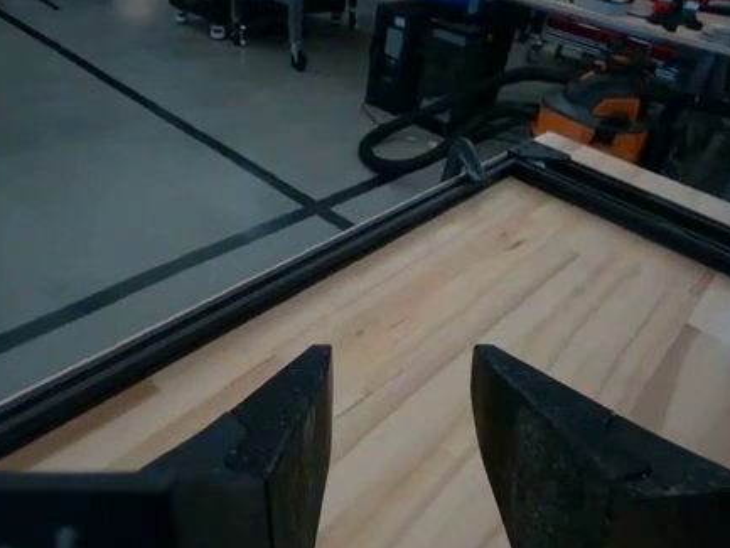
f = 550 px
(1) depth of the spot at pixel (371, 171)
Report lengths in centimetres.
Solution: 258.5 centimetres
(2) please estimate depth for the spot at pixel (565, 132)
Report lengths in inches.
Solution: 84.3 inches
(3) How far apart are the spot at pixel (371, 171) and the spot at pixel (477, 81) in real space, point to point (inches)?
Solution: 32.3 inches
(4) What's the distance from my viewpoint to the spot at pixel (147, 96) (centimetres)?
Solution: 300.6 centimetres
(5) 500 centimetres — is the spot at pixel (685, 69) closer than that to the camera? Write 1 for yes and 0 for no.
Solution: 1
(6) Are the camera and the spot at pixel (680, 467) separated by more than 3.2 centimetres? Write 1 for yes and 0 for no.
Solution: 1
